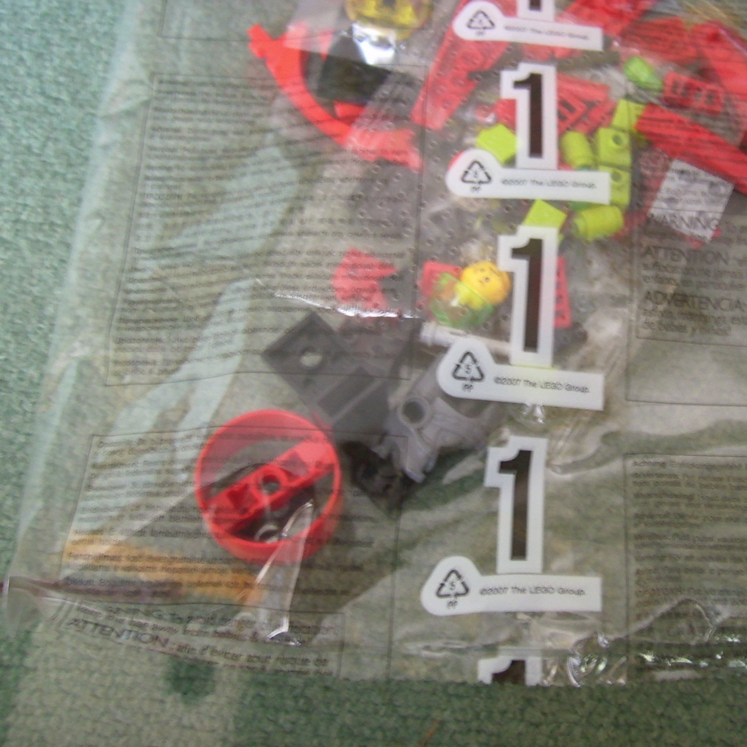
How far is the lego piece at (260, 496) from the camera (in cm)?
26.2
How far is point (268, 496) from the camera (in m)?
0.253
